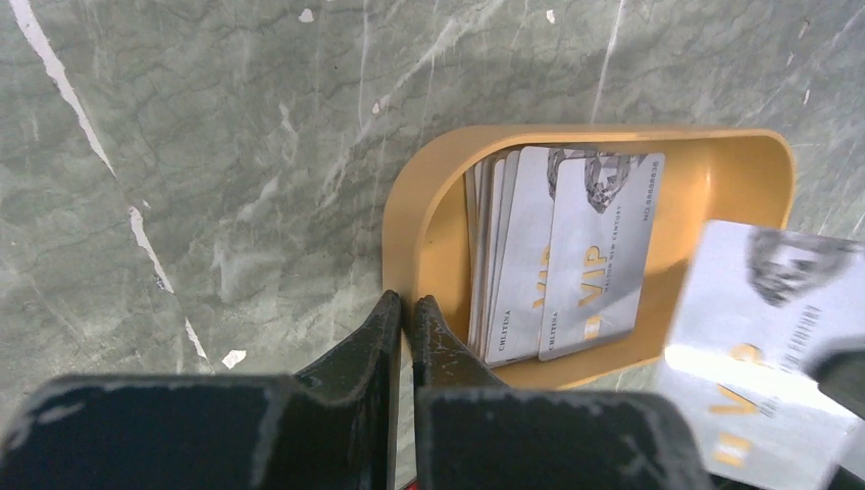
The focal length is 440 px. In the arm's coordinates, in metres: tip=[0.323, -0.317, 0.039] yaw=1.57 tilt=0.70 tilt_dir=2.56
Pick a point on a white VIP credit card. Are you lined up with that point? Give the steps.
White VIP credit card: pixel (608, 184)
Going straight down, the gripper lands at: (383, 268)
Error right in the image ~ 0.082 m
Error up in the image ~ 0.034 m
Image right, in the arm's axes = (cos(yaw), sin(yaw)) = (cos(1.57), sin(1.57)) = (0.001, 1.000)
Image up, in the arm's axes = (-sin(yaw), cos(yaw)) = (-1.000, 0.001)
Move = error right * image right + error up * image up = 0.082 * (0.001, 1.000) + 0.034 * (-1.000, 0.001) = (-0.034, 0.082) m
Goal = tip + move = (0.323, -0.317) + (-0.034, 0.082) = (0.289, -0.235) m
Distance to move = sqrt((-0.034)**2 + 0.082**2) = 0.089 m
Lined up (within 0.02 m)? 0.089 >= 0.02, so no
